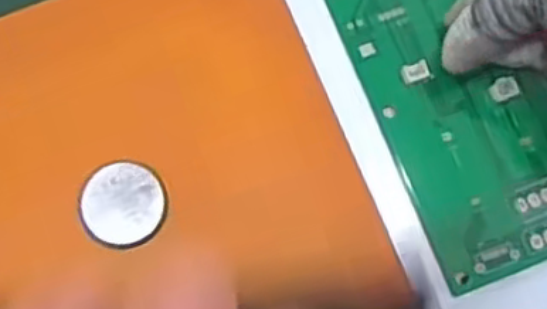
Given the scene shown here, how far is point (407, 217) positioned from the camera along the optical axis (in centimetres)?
31.9

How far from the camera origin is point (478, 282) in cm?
31.4

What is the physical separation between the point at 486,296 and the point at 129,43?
0.159 m

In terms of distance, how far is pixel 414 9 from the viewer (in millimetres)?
330

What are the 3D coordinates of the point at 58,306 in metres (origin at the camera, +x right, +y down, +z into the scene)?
(-0.032, 0.022, 0.133)

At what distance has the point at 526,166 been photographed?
0.321 metres

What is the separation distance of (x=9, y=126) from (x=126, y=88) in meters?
0.046

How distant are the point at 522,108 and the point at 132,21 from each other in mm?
146

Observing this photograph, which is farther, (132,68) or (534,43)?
(132,68)

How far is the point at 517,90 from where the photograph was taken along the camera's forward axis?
12.69 inches

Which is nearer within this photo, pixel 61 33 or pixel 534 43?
pixel 534 43

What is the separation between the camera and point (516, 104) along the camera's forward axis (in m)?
0.323

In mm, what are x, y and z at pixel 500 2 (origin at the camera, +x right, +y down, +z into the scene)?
(70, -47, 280)

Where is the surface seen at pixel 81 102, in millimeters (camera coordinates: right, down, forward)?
(-72, -19, 338)

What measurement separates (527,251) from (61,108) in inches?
6.92

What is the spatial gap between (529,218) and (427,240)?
0.036m

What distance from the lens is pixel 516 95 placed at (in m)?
0.323

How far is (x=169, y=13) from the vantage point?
1.111ft

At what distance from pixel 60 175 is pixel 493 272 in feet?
0.518

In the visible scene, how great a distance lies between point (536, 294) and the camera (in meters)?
0.315
